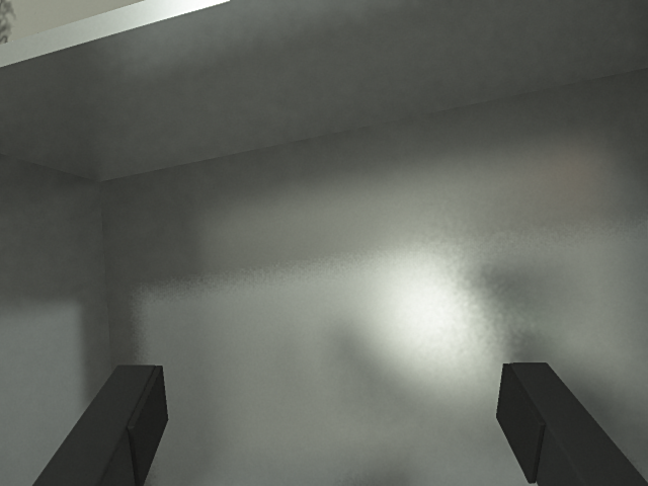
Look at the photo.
left-right and up-down from the gripper's centerline to the spot at pixel (447, 267)	Right by 0.030 meters and up by 0.001 meters.
horizontal and vertical end effector correction for the spot at pixel (254, 25)	Left by 0.012 meters and up by 0.055 meters.
the bin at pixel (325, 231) separation from fingertips	0.062 meters.
TCP vertical move in camera frame for the spot at pixel (225, 478)	Down.
the spot at pixel (225, 478) horizontal side vs hand	Left.
the spot at pixel (225, 478) distance along gripper axis	0.042 meters.
distance camera to the spot at pixel (254, 25)	0.089 meters.
